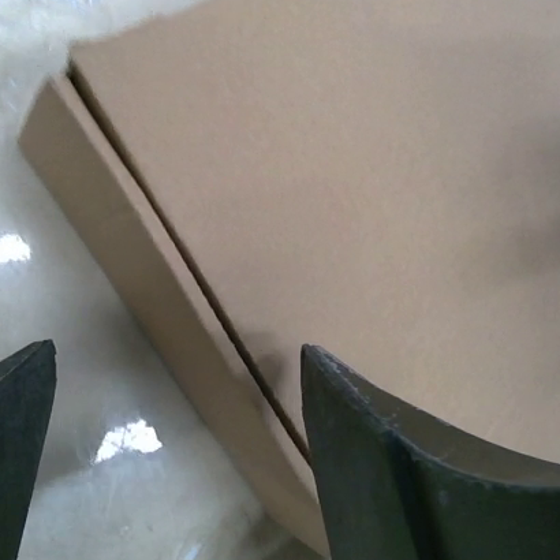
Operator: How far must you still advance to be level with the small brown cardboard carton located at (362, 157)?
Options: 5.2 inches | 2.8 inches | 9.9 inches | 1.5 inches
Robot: 2.8 inches
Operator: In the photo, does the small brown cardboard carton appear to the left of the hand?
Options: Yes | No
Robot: No
